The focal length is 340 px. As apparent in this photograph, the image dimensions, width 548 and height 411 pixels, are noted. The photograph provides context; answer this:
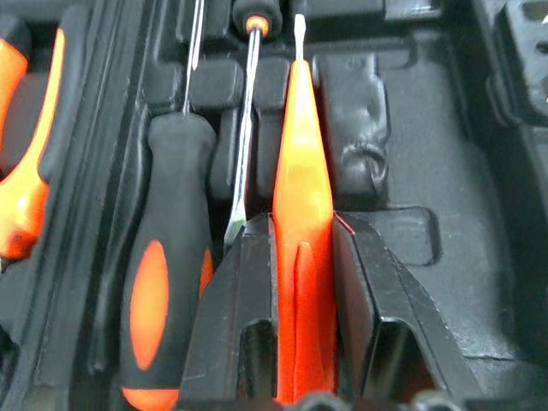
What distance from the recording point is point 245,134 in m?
0.111

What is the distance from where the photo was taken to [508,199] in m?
0.101

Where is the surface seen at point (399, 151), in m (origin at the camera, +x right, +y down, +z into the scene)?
(0.044, -0.019, 0.118)

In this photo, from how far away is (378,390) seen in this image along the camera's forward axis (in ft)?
0.215

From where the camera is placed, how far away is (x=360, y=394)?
6.7cm

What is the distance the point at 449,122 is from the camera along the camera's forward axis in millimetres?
117

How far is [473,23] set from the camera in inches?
4.45

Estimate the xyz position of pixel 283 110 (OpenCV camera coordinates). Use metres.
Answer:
(0.003, -0.031, 0.110)

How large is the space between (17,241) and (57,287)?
0.079 feet

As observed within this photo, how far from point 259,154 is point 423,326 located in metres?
0.069

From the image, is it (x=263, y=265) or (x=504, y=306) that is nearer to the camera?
(x=263, y=265)

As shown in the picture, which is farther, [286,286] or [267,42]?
[267,42]

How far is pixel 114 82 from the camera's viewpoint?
0.117m

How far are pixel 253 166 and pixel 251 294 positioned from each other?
5.4 cm

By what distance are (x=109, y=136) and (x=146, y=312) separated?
0.059m

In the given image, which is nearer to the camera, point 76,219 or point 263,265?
point 263,265

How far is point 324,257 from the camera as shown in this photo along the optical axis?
88 millimetres
